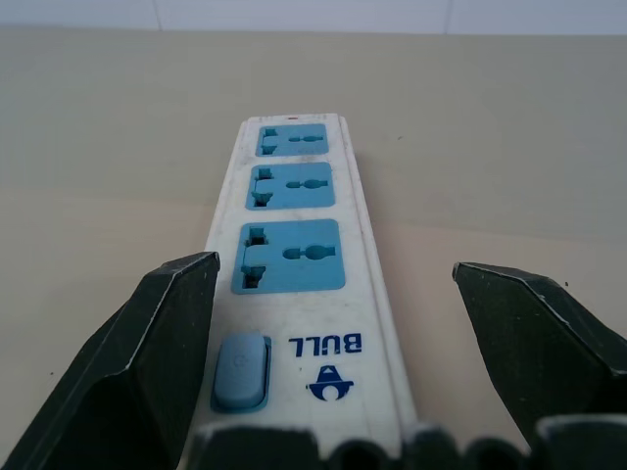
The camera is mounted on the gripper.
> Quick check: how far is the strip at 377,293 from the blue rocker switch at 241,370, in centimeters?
4.1
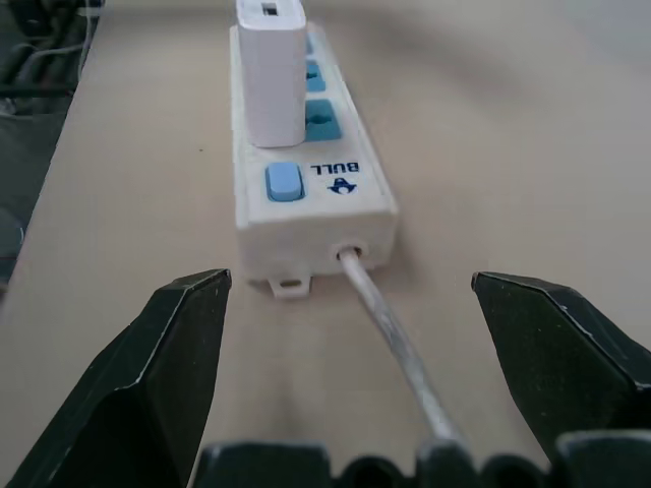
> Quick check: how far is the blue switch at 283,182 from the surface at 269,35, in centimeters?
4.9
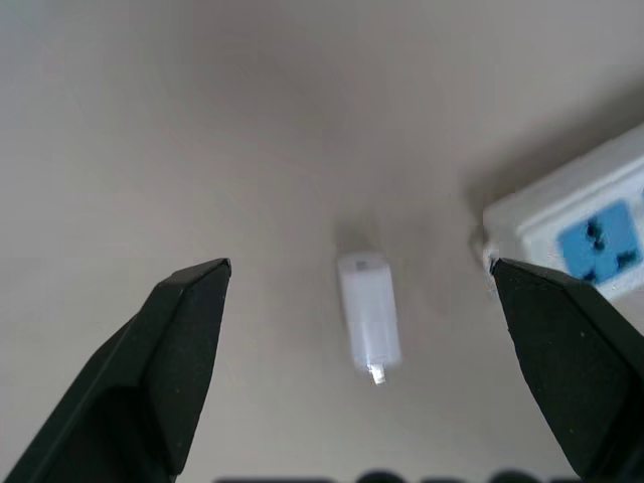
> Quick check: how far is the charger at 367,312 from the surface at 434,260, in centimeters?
5.3
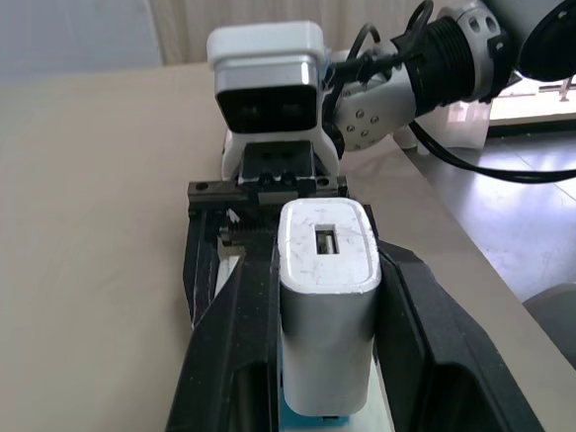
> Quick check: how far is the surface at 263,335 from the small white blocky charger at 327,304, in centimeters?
2.2
